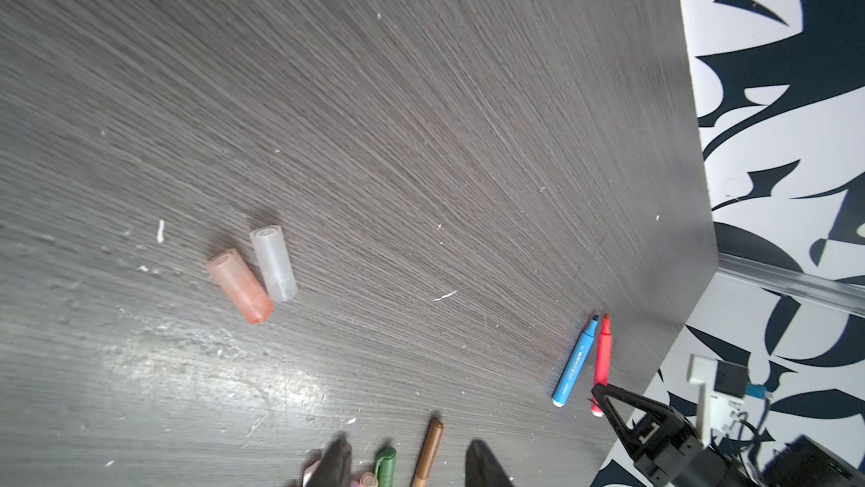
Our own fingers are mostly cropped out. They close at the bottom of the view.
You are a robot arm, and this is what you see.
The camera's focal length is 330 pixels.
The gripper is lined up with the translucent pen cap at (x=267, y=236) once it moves 67 millimeters to the left and 30 millimeters up.
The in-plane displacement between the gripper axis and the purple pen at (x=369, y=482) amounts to 28 millimeters to the left and 185 millimeters down.
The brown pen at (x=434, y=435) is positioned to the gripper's right.
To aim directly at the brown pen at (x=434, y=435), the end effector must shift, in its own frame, down.
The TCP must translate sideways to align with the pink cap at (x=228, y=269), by 85 millimeters to the left.
